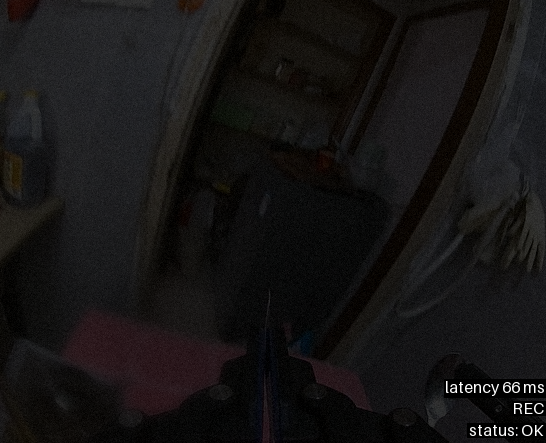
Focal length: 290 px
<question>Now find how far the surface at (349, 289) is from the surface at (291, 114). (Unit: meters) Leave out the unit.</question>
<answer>1.214</answer>
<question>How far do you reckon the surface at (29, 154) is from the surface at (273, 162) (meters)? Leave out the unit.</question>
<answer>0.914</answer>
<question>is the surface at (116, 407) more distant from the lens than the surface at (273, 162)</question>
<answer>no</answer>
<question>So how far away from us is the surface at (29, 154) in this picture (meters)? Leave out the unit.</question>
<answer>0.418</answer>
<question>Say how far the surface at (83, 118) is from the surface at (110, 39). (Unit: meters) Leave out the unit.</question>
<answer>0.179</answer>
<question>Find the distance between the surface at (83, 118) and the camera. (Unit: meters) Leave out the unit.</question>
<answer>0.496</answer>
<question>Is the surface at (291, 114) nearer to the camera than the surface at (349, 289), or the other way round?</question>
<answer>surface at (349, 289)</answer>
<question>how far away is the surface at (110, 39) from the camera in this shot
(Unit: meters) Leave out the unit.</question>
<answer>0.436</answer>
